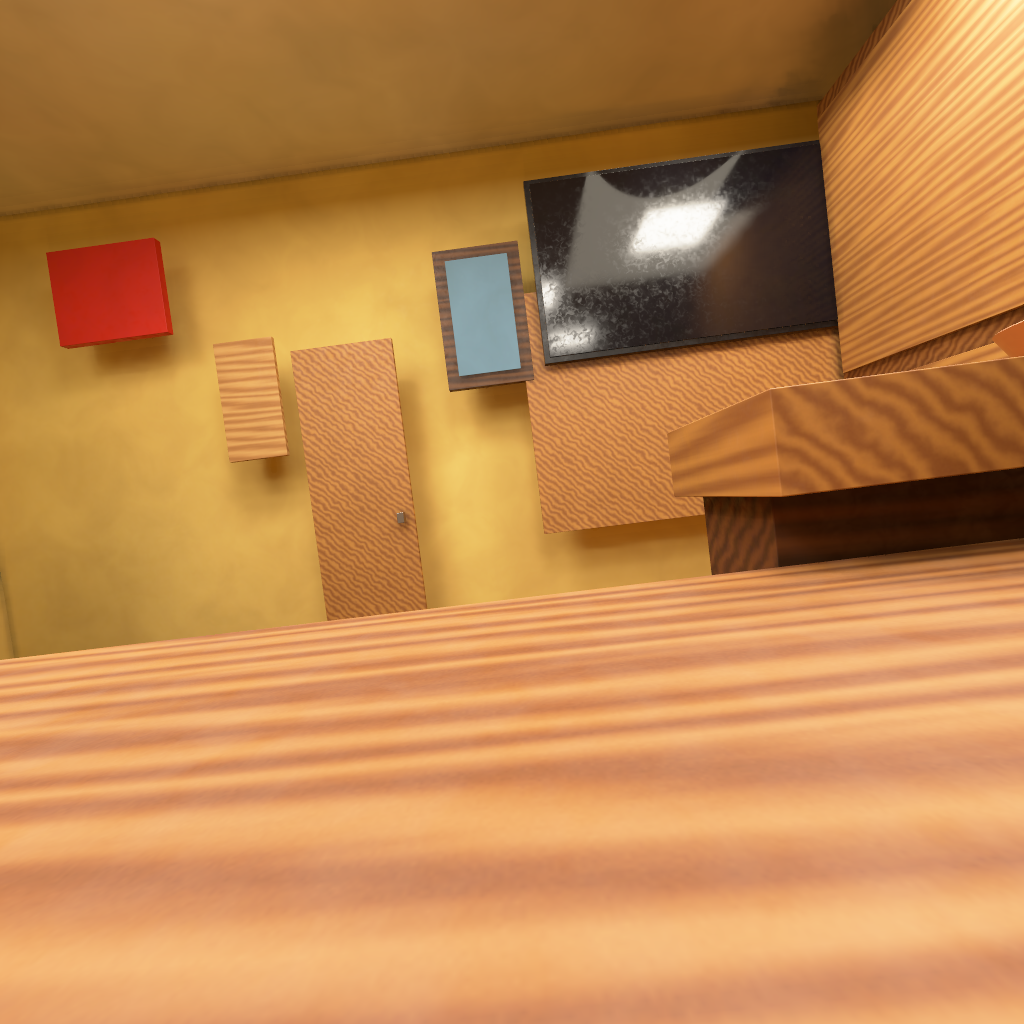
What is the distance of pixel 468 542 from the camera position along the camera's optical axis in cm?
309.0

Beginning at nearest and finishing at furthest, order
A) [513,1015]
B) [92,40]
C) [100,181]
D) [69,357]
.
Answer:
[513,1015]
[92,40]
[100,181]
[69,357]

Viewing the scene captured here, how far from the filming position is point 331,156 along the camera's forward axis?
2920 mm

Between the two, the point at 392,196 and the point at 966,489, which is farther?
the point at 392,196

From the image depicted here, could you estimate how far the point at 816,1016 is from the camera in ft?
0.40

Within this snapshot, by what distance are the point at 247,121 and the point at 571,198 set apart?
5.960 ft

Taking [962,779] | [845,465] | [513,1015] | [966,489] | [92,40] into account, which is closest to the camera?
[513,1015]

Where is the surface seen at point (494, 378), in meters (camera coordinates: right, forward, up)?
(-0.102, 2.763, 0.775)

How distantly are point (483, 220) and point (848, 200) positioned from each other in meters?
2.02

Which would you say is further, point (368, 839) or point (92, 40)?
point (92, 40)

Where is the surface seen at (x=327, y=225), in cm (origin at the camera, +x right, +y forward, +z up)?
(-117.9, 303.9, 183.0)

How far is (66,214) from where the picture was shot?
120.83 inches

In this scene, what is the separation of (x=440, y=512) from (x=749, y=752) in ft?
9.55

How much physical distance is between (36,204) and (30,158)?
478 millimetres

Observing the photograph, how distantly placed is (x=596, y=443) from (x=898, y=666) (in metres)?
2.53

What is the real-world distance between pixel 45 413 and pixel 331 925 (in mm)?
4276

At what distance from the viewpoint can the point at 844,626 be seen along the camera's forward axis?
1.288ft

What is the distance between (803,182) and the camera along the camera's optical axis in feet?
8.66

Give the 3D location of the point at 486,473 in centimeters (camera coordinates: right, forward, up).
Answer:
(-16.5, 307.2, 24.9)

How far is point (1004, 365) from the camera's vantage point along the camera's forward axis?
558 millimetres

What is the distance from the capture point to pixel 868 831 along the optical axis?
177 mm

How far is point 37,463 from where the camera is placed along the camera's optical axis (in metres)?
3.13

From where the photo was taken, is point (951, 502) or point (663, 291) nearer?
point (951, 502)
